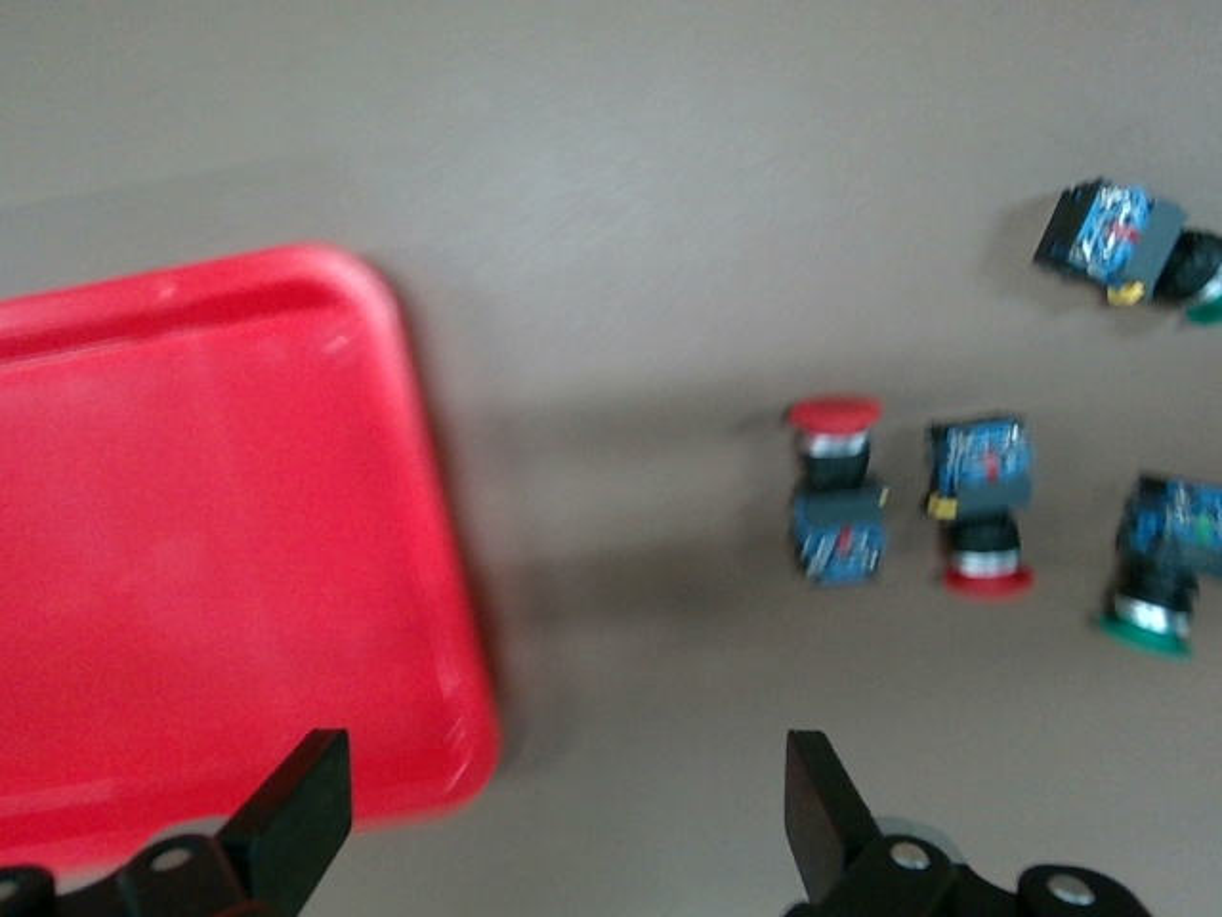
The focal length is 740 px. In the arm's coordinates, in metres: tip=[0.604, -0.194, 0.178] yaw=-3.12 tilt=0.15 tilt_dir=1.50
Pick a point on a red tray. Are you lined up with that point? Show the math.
Red tray: at (231, 574)
Where the gripper would land: (600, 505)
Offset right in the image ≈ -0.178 m
Offset up in the image ≈ -0.030 m
Image right, in the arm's axes = (cos(yaw), sin(yaw)) = (cos(-3.12), sin(-3.12)) = (-1.000, -0.022)
Image up, in the arm's axes = (-sin(yaw), cos(yaw)) = (0.022, -1.000)
Move = offset right × image right + offset up × image up = -0.178 × (-1.000, -0.022) + (-0.030) × (0.022, -1.000) = (0.177, 0.034) m
Goal = tip + move = (0.604, -0.194) + (0.177, 0.034) = (0.781, -0.160) m
Length of the move = √(0.177² + 0.034²) = 0.180 m
Lined up (within 0.02 m)? 0.180 ≥ 0.02, so no
